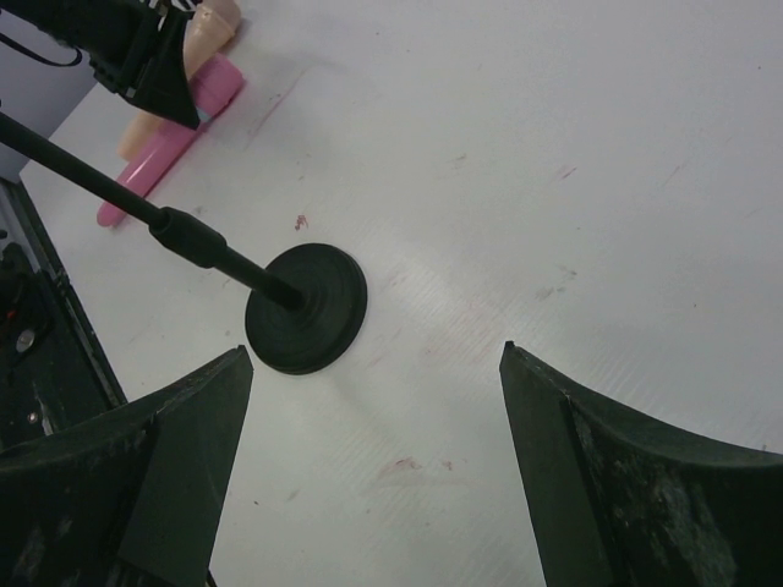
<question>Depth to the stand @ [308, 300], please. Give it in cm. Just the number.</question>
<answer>37.7</answer>
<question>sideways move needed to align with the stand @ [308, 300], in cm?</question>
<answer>6.0 to the left</answer>
